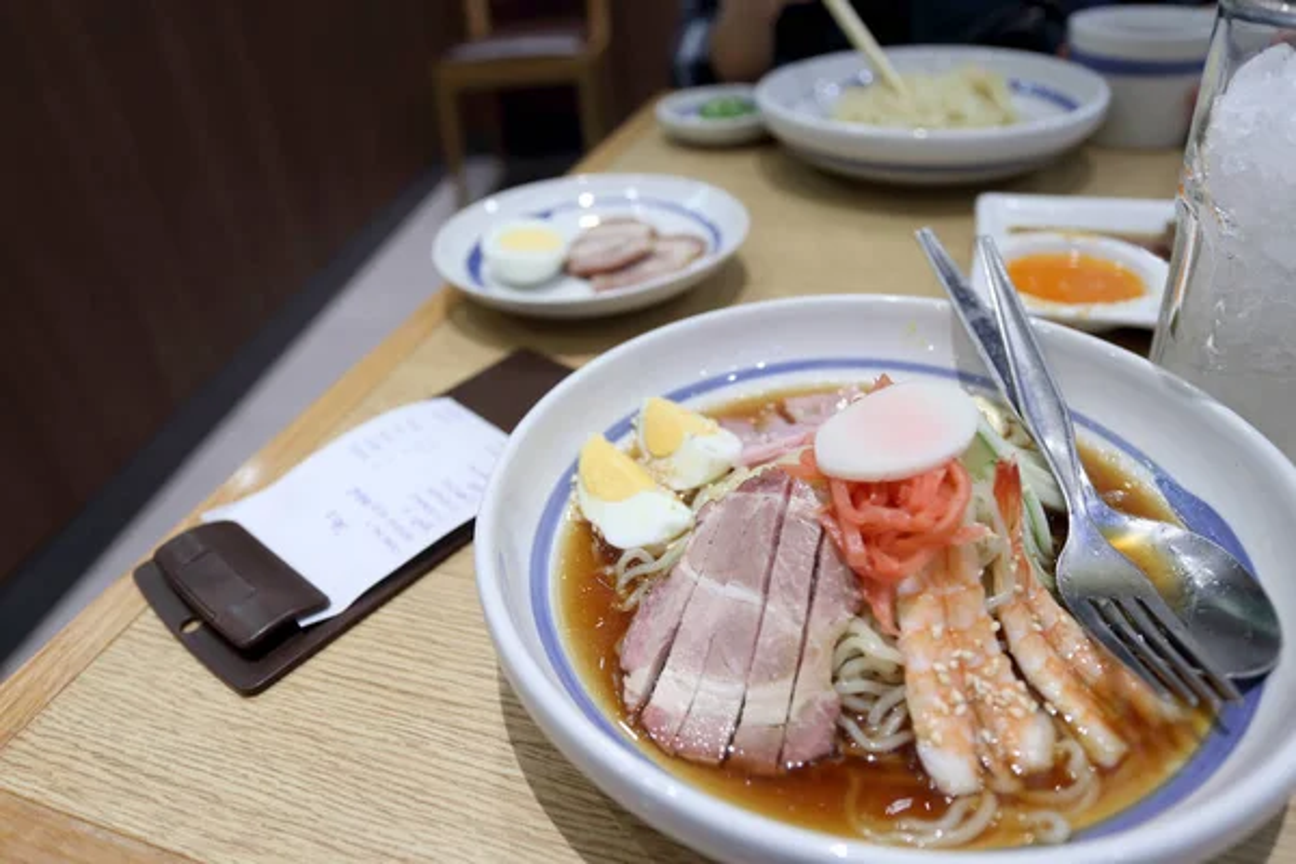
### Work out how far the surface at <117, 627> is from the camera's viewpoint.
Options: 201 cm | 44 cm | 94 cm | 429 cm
44 cm

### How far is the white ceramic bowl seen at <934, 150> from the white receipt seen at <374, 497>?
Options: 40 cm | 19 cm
40 cm

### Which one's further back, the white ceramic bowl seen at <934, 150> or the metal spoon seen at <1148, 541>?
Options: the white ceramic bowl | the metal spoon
the white ceramic bowl

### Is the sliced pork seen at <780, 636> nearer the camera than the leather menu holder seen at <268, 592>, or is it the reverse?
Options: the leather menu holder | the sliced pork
the sliced pork

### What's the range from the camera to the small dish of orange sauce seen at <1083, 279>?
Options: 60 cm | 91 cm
60 cm

